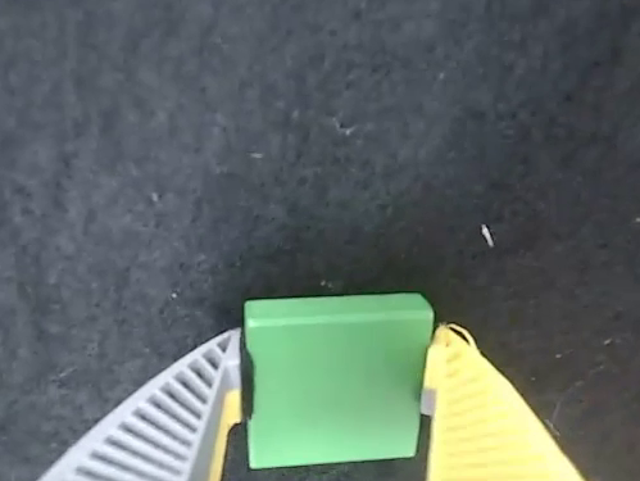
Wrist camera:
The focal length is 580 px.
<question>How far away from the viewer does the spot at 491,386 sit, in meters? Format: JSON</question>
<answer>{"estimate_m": 0.102}</answer>
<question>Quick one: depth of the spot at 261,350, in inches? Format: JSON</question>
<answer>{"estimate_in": 4.0}</answer>
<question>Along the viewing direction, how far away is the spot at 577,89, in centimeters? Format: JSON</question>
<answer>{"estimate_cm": 9.9}</answer>
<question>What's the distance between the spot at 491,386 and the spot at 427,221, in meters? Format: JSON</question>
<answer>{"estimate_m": 0.031}</answer>
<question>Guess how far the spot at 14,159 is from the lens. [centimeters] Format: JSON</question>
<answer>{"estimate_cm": 9.7}</answer>
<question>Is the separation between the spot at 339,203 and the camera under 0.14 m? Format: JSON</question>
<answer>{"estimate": true}</answer>
